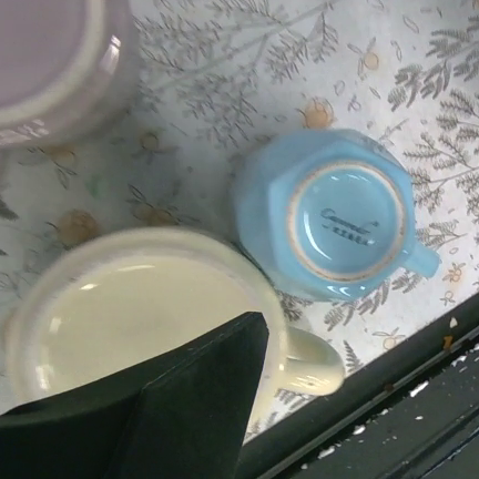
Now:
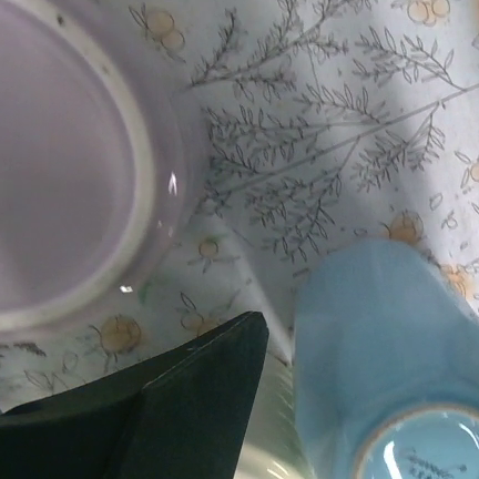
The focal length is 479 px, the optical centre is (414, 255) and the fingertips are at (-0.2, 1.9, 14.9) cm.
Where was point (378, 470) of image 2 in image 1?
[308, 225]
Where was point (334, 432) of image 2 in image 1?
[268, 194]
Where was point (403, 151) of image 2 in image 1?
[304, 46]
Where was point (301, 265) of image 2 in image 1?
[233, 151]
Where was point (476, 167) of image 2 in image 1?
[367, 57]
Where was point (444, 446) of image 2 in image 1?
[356, 205]
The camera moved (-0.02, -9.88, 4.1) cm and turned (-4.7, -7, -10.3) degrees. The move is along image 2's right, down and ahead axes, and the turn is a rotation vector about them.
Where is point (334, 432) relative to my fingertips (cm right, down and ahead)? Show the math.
In image 1: (268, 194)
Lens distortion: small
Corrected for the turn = (268, 194) rotated by (4.7, 7, 10.3) degrees = (344, 136)
Parallax in y = 136 - 432 = -296 px
Pixels from centre = 136 - 255 = -119 px
Depth = (focal length * move down - pixels from centre * move ahead) / parallax = (479 * (-9.88) - (-119) * 4.1) / (-296) = (-4732.52 - (-487.9)) / (-296) = -4244.62 / (-296) = 14.3 cm
Right of the camera = (x - centre x) * depth / focal length = (334 - 414) * 14.3 / 479 = -2.4 cm
Down from the camera = (y - centre y) * depth / focal length = (432 - 255) * 14.3 / 479 = 5.3 cm
Offset = (right, down, depth) - fingertips = (-2.4, 5.3, 14.3) - (-0.2, 1.9, 14.9) = (-2.2, 3.4, -0.6) cm
Between the fingers? maybe
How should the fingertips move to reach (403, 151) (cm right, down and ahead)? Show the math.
In image 1: (304, 46)
Lens distortion: small
Corrected for the turn = (304, 46) rotated by (4.7, 7, 10.3) degrees = (404, -10)
Parallax in y = -10 - 151 = -161 px
Pixels from centre = -10 - 255 = -265 px
Depth = (focal length * move down - pixels from centre * move ahead) / parallax = (479 * (-9.88) - (-265) * 4.1) / (-161) = (-4732.52 - (-1086.5)) / (-161) = -3646.02 / (-161) = 22.6 cm
Right of the camera = (x - centre x) * depth / focal length = (403 - 414) * 22.6 / 479 = -0.5 cm
Down from the camera = (y - centre y) * depth / focal length = (151 - 255) * 22.6 / 479 = -4.9 cm
Offset = (right, down, depth) - fingertips = (-0.5, -4.9, 22.6) - (-0.2, 1.9, 14.9) = (-0.3, -6.8, 7.7) cm
Between the fingers? no
